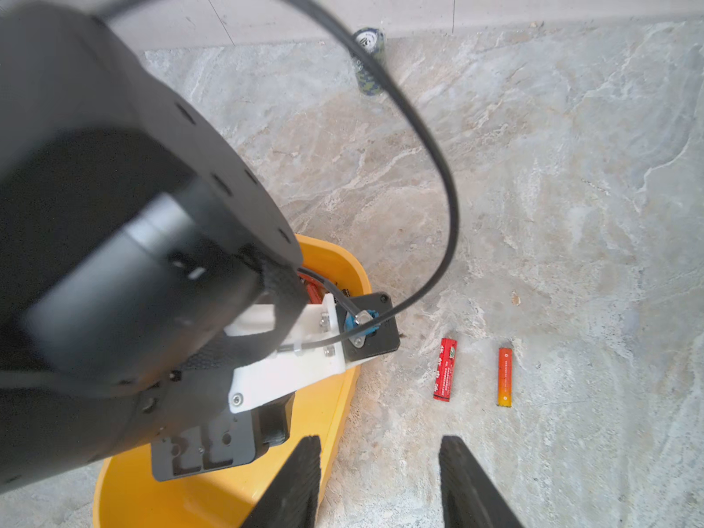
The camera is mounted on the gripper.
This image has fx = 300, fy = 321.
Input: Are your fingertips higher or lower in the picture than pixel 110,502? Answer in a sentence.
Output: In the picture, the fingertips appear higher than pixel 110,502.
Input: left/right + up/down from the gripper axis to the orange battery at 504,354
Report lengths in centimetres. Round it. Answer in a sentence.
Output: To line the gripper up with the orange battery at 504,354 in its own frame, it should move 10 centimetres right and 7 centimetres down.
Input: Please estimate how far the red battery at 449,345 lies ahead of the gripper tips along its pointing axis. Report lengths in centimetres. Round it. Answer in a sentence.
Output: The forward offset of the red battery at 449,345 from the gripper's fingertips along the gripper's axis is 14 centimetres.
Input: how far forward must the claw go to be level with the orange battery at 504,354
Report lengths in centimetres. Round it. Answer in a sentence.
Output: Projected onto the approach axis, the distance from the fingertips to the orange battery at 504,354 comes to 13 centimetres.
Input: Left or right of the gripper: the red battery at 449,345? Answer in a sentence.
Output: The side of the gripper that the red battery at 449,345 is on is the right.
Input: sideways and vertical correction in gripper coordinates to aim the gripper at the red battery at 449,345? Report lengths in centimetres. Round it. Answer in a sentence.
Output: In the gripper's frame, pointing the fingers straight at the red battery at 449,345 calls for a shift of 6 centimetres right and 7 centimetres down.
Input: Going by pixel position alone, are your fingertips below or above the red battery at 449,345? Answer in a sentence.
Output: The fingertips appear below the red battery at 449,345 in the image.
